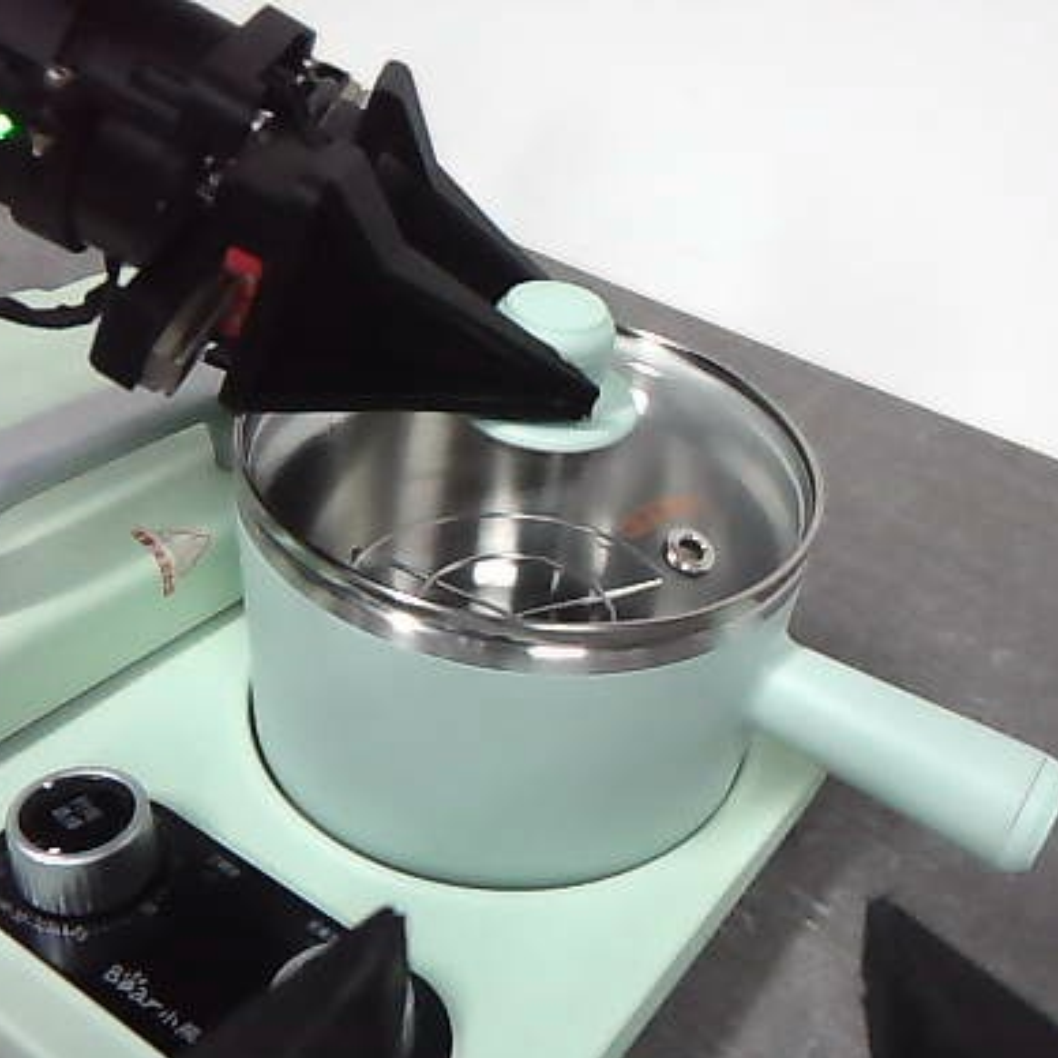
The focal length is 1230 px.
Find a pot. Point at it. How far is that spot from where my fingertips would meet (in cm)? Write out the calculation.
Where the fingertips would meet: at (642, 945), depth ≈ 12.3 cm
Pot: at (522, 653), depth ≈ 27.7 cm
Ahead = object depth − fingertip depth = 27.7 − 12.3 = 15.4 cm
Right of the fingertips ≈ -2.6 cm
Down from the fingertips ≈ -2.9 cm
Total distance = √(ahead² + right² + down²) = √(15.4² + (-2.6)² + (-2.9)²) = 15.9 cm
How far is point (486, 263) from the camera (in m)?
0.325
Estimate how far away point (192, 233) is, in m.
0.266
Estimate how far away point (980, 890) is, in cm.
43.0
